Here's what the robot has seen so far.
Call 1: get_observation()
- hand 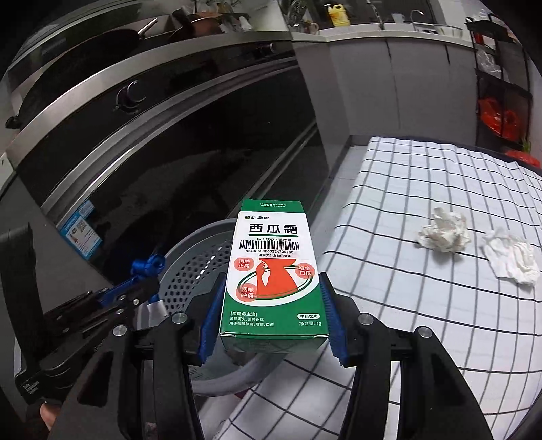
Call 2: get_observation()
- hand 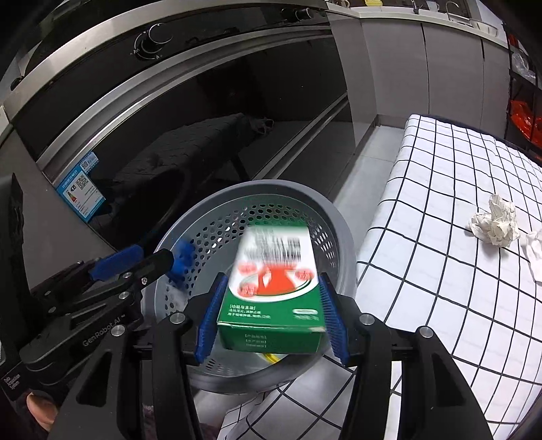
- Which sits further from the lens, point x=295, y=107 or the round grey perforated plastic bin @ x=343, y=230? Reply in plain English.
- Between the round grey perforated plastic bin @ x=343, y=230 and point x=295, y=107, the more distant from the lens is point x=295, y=107.
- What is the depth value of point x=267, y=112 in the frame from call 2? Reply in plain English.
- Point x=267, y=112 in the frame from call 2 lies at roughly 40.0 cm from the camera.
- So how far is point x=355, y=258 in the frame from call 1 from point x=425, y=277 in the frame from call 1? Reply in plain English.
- distance from point x=355, y=258 in the frame from call 1 to point x=425, y=277 in the frame from call 1 is roughly 9.4 cm
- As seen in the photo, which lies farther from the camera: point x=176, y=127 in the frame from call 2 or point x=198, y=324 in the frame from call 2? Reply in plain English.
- Of the pair point x=176, y=127 in the frame from call 2 and point x=198, y=324 in the frame from call 2, the one farther out is point x=176, y=127 in the frame from call 2.
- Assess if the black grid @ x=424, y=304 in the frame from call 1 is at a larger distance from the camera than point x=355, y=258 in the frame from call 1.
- no
